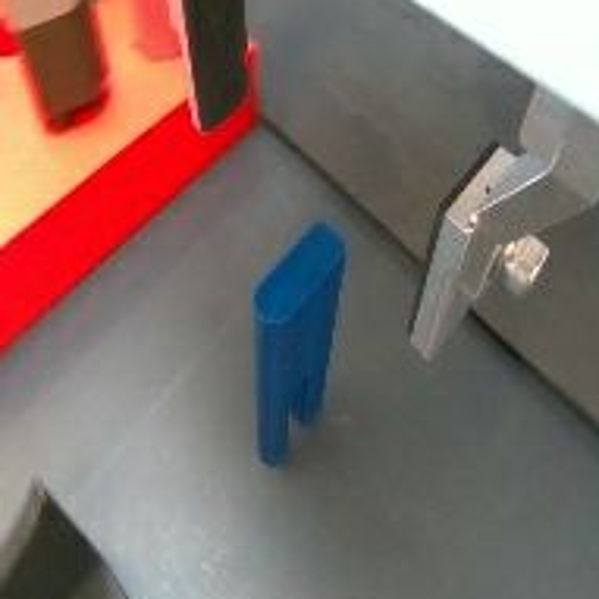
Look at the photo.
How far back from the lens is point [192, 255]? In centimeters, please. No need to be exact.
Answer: Its depth is about 30 cm.
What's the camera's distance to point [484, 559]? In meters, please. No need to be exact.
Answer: Approximately 0.23 m.
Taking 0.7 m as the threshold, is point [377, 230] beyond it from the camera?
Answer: No.
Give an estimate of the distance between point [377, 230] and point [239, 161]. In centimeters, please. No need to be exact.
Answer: It comes to 10 cm.
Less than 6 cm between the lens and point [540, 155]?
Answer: No.
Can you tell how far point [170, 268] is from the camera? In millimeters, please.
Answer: It's roughly 293 mm from the lens.
